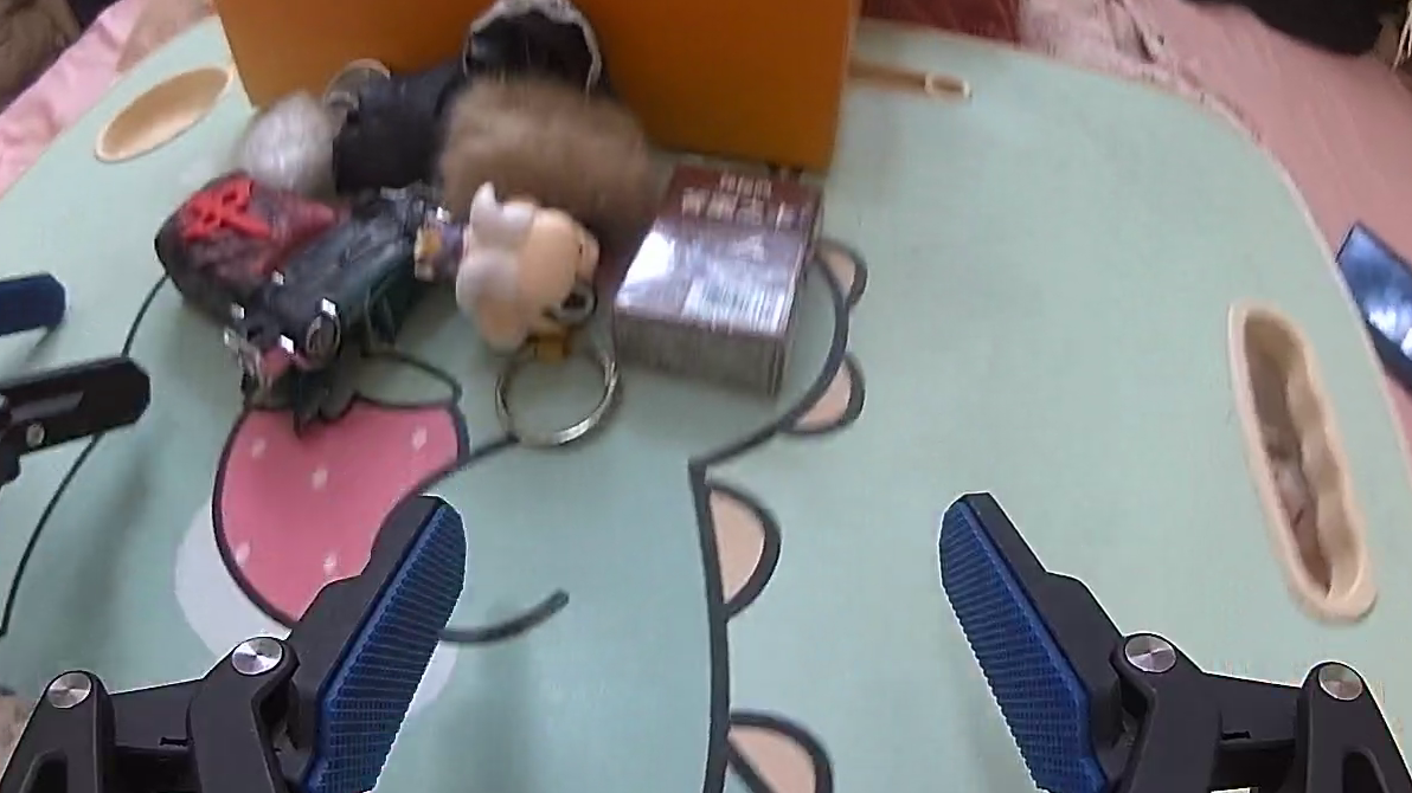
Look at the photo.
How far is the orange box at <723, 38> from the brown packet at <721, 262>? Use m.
0.068
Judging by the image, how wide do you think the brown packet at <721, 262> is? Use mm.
38
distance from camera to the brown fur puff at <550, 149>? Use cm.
16.6
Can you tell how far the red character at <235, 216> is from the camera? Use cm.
17.0
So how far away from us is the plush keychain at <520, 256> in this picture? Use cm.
14.8
